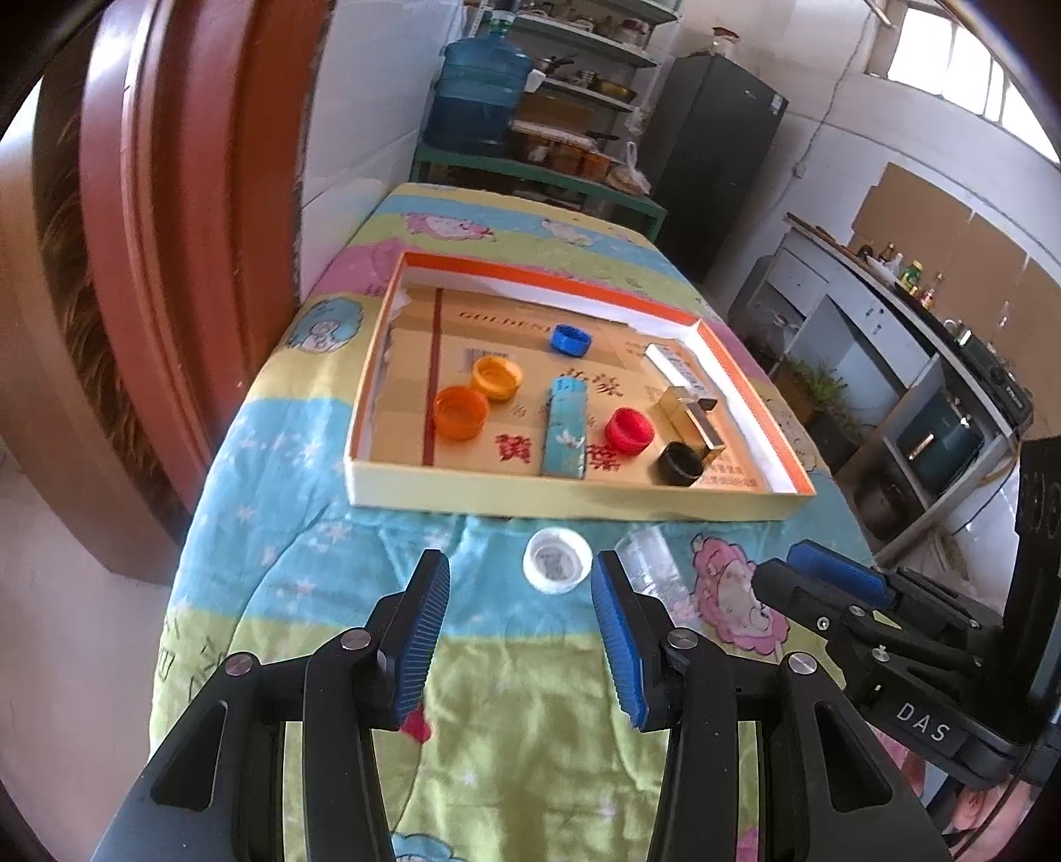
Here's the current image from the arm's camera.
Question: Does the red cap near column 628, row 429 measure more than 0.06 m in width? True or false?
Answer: false

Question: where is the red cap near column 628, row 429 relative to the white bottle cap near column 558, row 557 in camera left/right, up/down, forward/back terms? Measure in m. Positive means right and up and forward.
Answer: (0.053, 0.065, 0.078)

